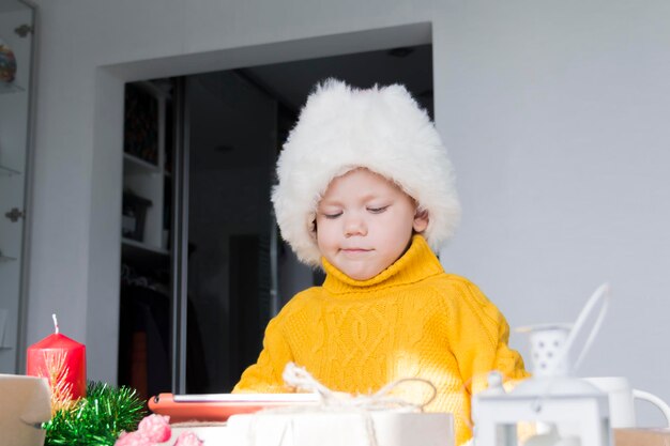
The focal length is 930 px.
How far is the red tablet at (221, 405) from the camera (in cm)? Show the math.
Endpoints: (147, 401), (314, 402)
Real size ≈ 14.5 cm
Size in pixels = √((314 − 147)² + (402 − 401)²) = 167 px
Distance = focal length × real size / size in pixels = 930 × 14.5 / 167 = 80.7 cm
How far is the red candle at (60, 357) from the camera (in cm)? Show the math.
Endpoints: (55, 313), (55, 399)
Real size ≈ 9.7 cm
Size in pixels = 399 − 313 = 86 px
Distance = focal length × real size / size in pixels = 930 × 9.7 / 86 = 104.9 cm
